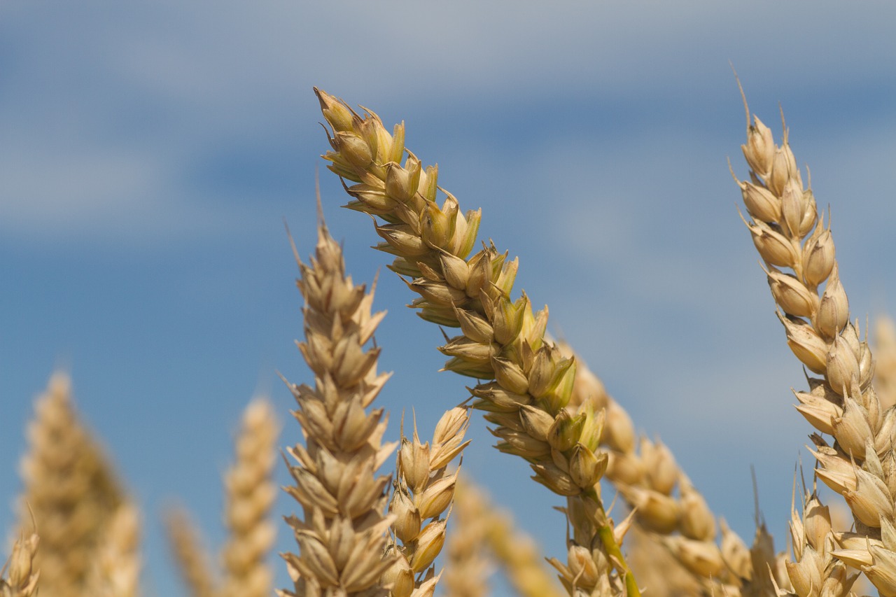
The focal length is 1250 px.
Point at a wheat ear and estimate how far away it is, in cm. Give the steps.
Position in the image: (674, 503)
Endpoints: (559, 343), (751, 593)
Size in pixels = √((751 − 559)² + (593 − 343)²) = 315 px
True size ≈ 6.3 cm
Depth = focal length × true size ÷ size in pixels = 1250 × 6.3 ÷ 315 = 25.0 cm
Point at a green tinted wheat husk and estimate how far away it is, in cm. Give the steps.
Position in the image: (486, 332)
Endpoints: (325, 92), (637, 591)
Size in pixels = √((637 − 325)² + (591 − 92)²) = 589 px
True size ≈ 9.0 cm
Depth = focal length × true size ÷ size in pixels = 1250 × 9.0 ÷ 589 = 19.1 cm
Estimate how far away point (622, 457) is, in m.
0.256
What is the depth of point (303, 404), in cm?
16.0
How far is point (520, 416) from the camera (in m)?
0.193
